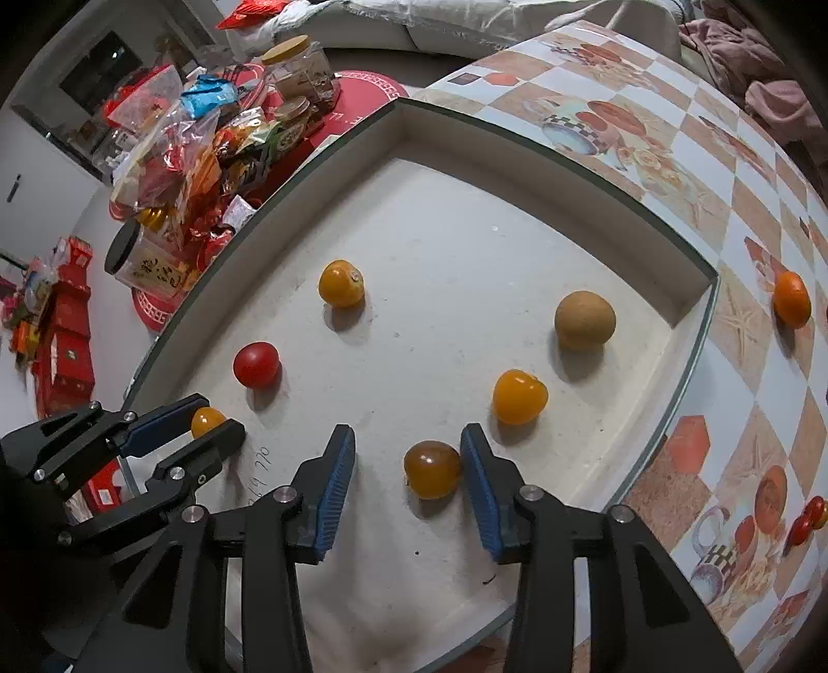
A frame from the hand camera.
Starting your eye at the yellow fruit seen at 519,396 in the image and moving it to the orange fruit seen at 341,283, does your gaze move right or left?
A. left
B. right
A. left

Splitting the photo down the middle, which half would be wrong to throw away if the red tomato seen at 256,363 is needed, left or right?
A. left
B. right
A. left

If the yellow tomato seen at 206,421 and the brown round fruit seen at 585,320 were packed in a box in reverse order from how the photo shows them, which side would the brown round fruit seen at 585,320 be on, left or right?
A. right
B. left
B. left

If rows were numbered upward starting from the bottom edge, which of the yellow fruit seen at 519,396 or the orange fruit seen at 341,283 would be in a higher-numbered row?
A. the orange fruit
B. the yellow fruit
A. the orange fruit

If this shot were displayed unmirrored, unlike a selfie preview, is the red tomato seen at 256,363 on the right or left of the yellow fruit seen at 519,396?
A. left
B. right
A. left

